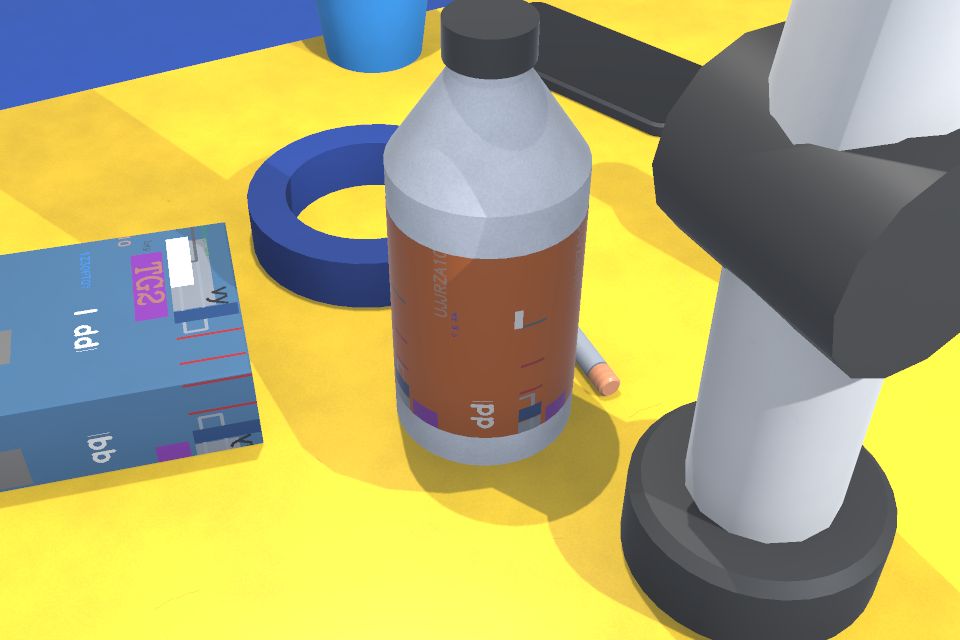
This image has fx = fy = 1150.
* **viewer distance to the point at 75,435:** 40.7 centimetres.
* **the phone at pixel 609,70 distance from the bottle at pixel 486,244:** 30.7 centimetres.
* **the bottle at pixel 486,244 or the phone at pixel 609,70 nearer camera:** The bottle.
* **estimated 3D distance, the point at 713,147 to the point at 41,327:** 26.2 centimetres.
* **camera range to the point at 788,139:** 27.8 centimetres.
